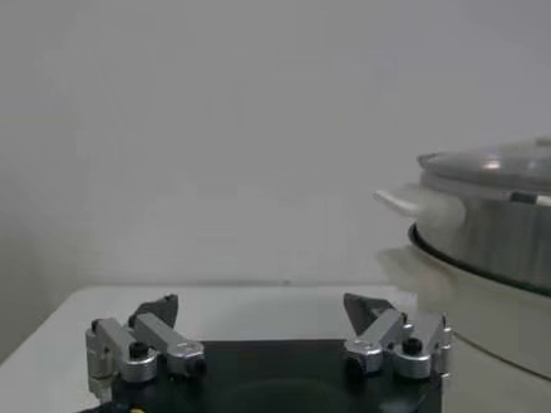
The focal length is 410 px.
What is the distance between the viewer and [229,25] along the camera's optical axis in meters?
0.577

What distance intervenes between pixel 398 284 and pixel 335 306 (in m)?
0.240

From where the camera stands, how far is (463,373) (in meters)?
0.322

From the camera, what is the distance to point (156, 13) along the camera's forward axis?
56.6cm

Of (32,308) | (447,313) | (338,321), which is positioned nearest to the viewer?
(447,313)

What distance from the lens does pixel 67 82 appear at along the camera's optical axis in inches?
22.63

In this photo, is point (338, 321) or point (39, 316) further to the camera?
point (39, 316)

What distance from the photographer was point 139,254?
24.90 inches

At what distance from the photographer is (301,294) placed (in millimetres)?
615

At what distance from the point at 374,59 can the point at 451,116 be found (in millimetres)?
141

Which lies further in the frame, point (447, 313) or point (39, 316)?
point (39, 316)

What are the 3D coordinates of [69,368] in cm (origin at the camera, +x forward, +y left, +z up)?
(41.3, 21.5, -16.9)

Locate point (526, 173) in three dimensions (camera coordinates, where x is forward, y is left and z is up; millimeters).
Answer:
(268, -155, 20)

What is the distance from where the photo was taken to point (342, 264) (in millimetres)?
658

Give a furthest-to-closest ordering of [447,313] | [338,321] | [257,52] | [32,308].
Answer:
[32,308] > [257,52] > [338,321] > [447,313]

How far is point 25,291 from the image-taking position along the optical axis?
631 millimetres

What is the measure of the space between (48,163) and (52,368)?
31.7 centimetres

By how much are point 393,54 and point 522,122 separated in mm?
220

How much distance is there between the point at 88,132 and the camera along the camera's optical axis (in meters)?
0.591

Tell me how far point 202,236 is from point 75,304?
205 millimetres

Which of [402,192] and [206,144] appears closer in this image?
[402,192]

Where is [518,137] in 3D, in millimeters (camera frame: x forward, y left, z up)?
(639, -360, 102)

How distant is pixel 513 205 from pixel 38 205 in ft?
2.020
